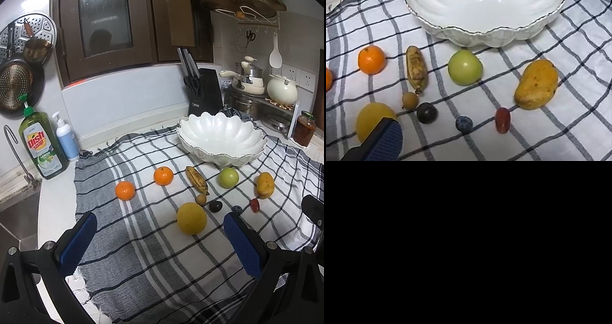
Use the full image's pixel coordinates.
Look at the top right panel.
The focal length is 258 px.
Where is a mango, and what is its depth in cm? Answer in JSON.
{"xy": [536, 84], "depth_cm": 32.2}
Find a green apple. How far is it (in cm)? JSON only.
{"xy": [465, 67], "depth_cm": 33.7}
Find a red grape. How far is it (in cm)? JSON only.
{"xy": [503, 118], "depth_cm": 30.3}
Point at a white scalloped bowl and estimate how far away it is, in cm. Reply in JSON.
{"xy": [486, 3], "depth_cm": 51.9}
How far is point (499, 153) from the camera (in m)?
0.280
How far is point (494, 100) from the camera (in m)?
0.341
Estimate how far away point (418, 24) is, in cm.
47.3
